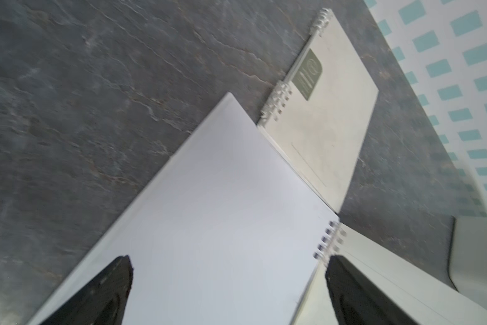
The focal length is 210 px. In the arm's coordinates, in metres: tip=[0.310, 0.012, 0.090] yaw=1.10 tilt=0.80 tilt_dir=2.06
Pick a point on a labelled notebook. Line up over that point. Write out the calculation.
Labelled notebook: pixel (318, 109)
Going straight down, the gripper lands at: (174, 237)
Offset right in the picture ≈ 0.174 m
Offset up in the picture ≈ 0.125 m
Picture right, in the arm's axes = (cos(yaw), sin(yaw)) = (cos(1.10), sin(1.10)) = (0.454, 0.891)
Picture up, in the arm's axes = (-sin(yaw), cos(yaw)) = (-0.891, 0.454)
Move = offset right × picture right + offset up × picture up = 0.174 × (0.454, 0.891) + 0.125 × (-0.891, 0.454) = (-0.032, 0.212) m
Target = tip + move = (0.310, 0.012) + (-0.032, 0.212) = (0.278, 0.224) m
Distance to move = √((-0.032)² + 0.212²) = 0.214 m
Lined up before moving (within 0.02 m)? 0.214 ≥ 0.02, so no
